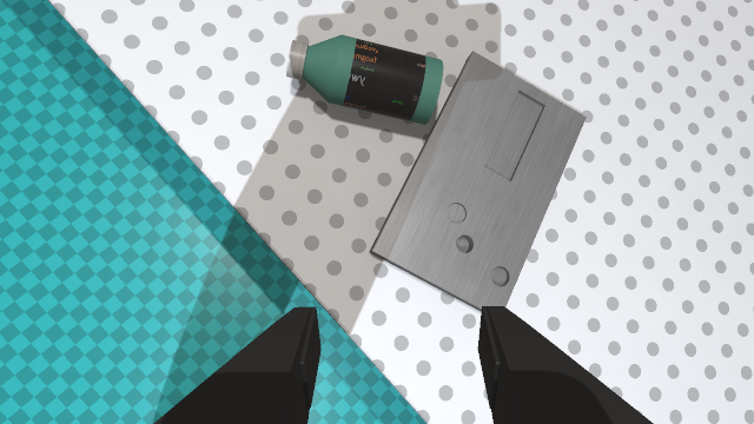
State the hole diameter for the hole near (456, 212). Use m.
0.019 m
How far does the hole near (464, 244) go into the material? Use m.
0.011 m
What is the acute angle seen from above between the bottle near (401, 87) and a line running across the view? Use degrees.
9 degrees
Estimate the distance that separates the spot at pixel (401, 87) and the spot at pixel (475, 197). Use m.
0.118 m
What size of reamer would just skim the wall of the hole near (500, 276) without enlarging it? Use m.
0.018 m
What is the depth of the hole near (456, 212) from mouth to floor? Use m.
0.003 m
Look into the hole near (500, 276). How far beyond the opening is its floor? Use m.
0.006 m
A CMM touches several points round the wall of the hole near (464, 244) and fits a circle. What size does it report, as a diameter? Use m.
0.016 m
